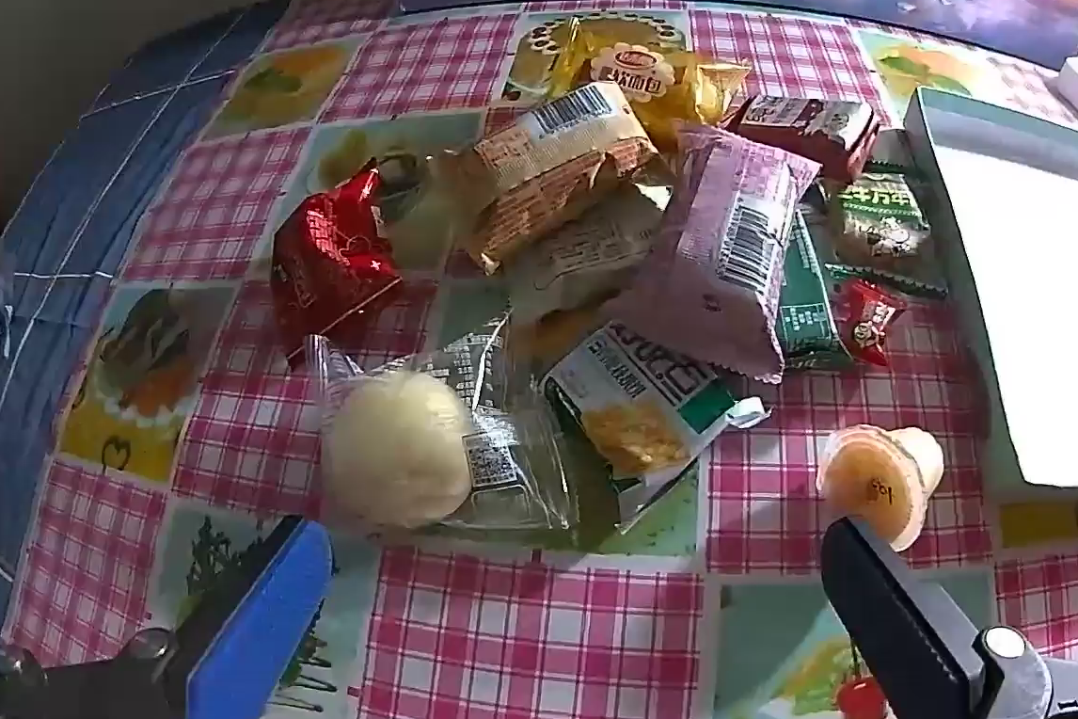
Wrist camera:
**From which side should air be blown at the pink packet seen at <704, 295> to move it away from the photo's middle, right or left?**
left

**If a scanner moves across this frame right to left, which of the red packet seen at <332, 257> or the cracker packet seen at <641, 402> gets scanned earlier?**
the cracker packet

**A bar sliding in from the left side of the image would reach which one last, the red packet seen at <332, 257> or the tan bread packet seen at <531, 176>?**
the tan bread packet

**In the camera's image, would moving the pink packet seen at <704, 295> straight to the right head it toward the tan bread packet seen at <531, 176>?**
no

